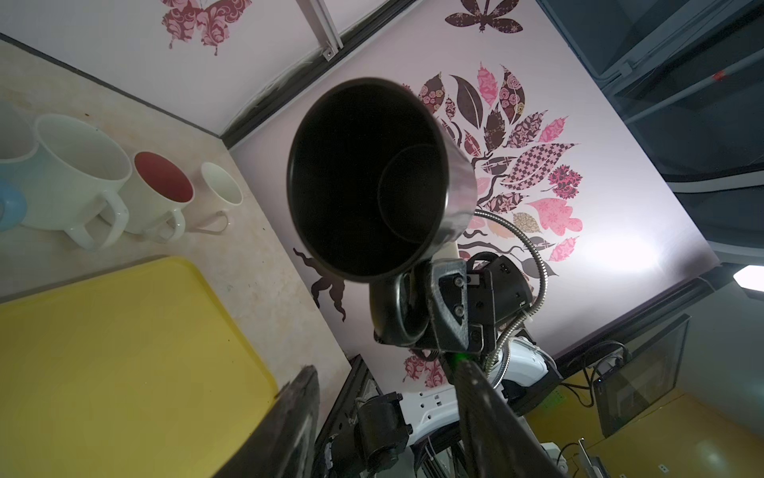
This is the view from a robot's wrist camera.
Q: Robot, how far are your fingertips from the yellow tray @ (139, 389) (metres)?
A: 0.345
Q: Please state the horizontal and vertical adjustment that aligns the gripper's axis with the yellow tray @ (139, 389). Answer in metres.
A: 0.265 to the left / 0.186 down
